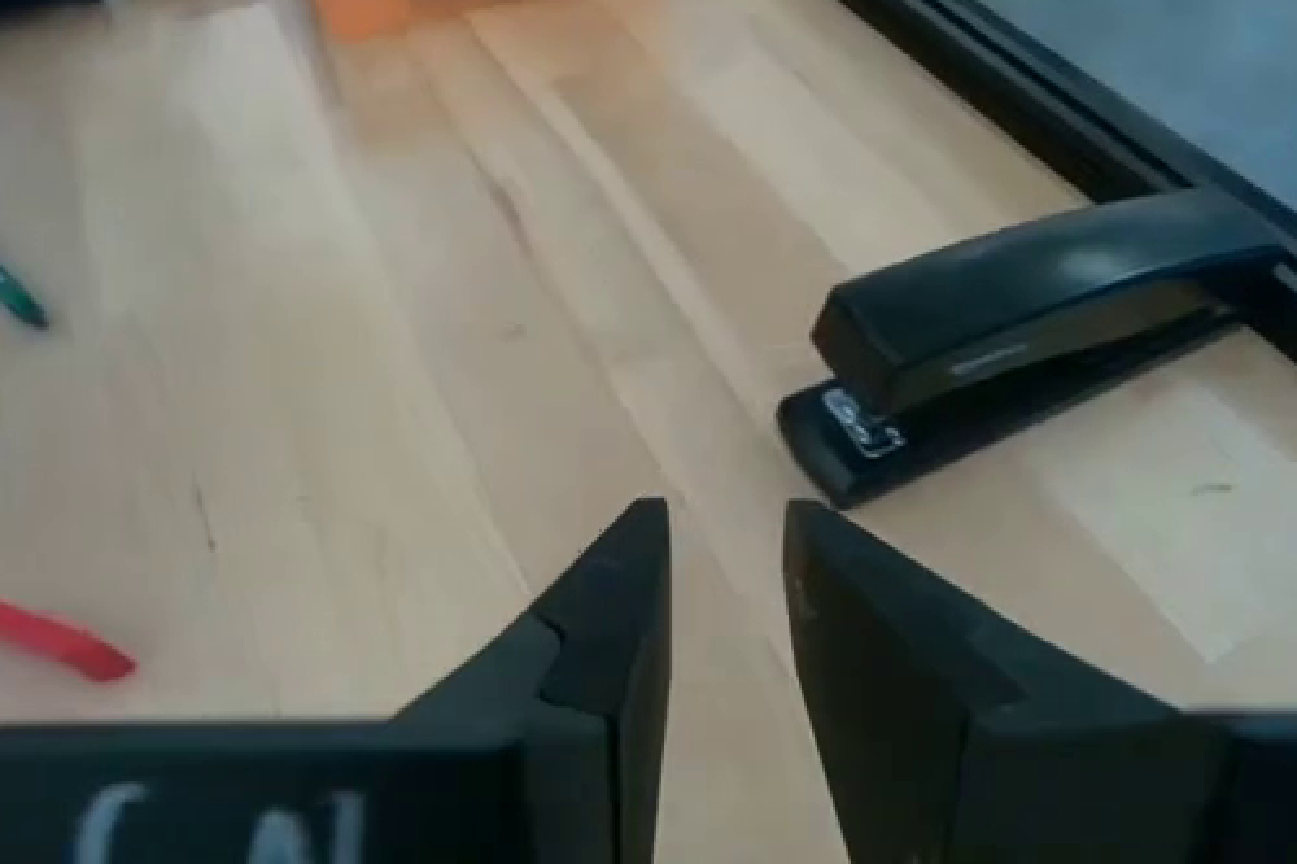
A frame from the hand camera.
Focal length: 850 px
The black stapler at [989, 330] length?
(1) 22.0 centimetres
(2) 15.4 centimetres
2
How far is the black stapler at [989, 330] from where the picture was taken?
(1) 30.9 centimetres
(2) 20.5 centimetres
2
